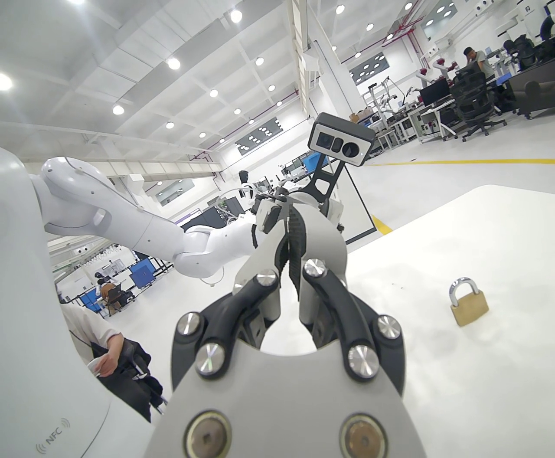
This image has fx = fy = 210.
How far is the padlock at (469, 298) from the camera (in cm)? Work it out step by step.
Physical size ≈ 4.3 cm
Opposite edges: (450, 306), (483, 293)
Apparent size = √((483 - 450)² + (306 - 293)²) = 35 px
Depth = focal length · physical size / apparent size = 210 · 4.3 / 35 = 25.8 cm
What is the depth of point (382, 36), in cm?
586.1
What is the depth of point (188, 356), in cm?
6.5
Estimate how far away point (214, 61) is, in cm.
433.3
